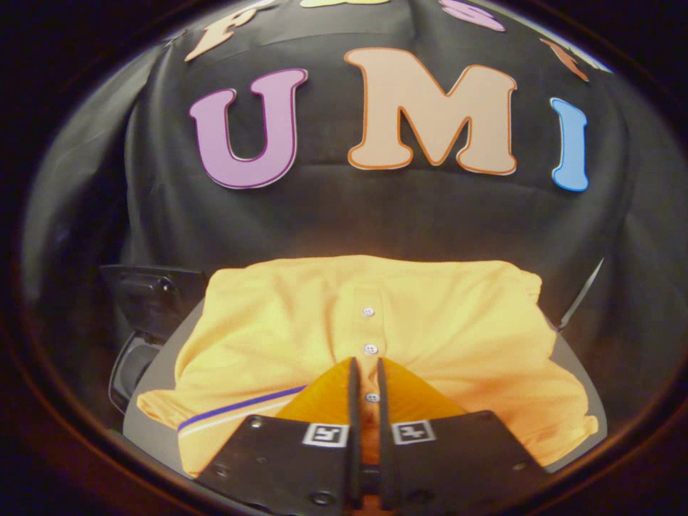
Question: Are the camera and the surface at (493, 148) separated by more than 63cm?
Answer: no

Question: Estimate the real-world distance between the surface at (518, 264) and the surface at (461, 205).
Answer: around 24.6cm

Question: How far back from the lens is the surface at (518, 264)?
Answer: around 46.5cm

